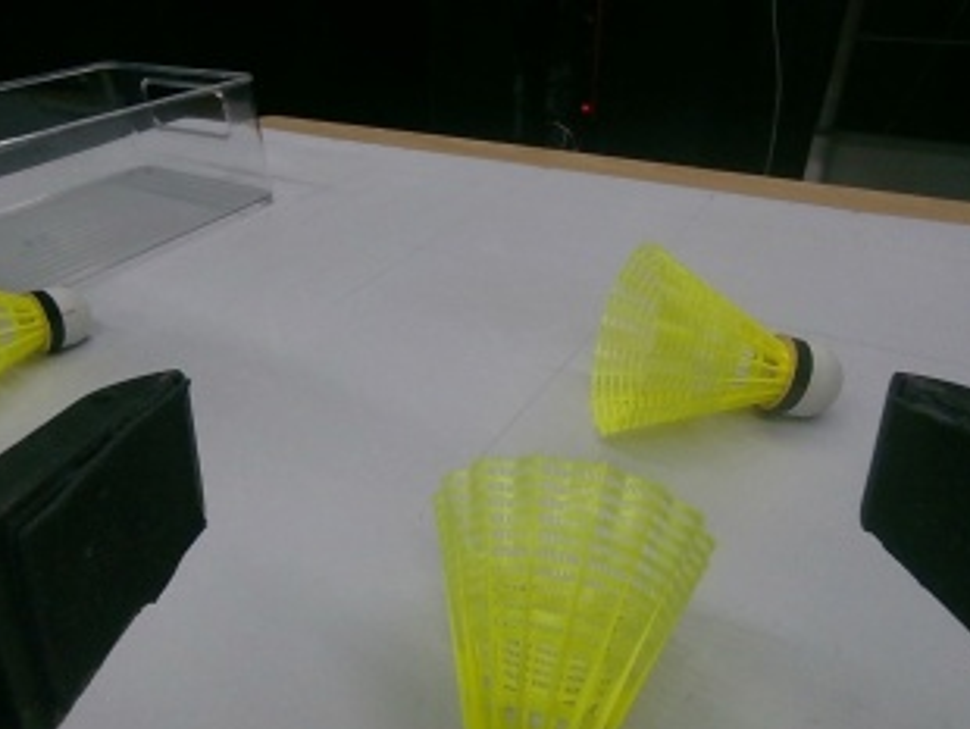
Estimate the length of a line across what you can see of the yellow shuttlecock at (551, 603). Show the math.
Physical size ~ 4.9 cm
Endpoints: (449, 603), (686, 603)
Apparent size = 686 - 449 = 237 px
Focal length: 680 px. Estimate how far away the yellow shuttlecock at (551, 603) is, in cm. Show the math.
Depth = focal length * physical size / apparent size = 680 * 4.9 / 237 = 14.1 cm
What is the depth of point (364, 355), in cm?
28.4
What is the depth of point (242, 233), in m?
0.401
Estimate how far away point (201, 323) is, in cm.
31.3
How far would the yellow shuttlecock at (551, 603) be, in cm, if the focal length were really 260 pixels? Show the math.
Depth = focal length * physical size / apparent size = 260 * 4.9 / 237 = 5.4 cm
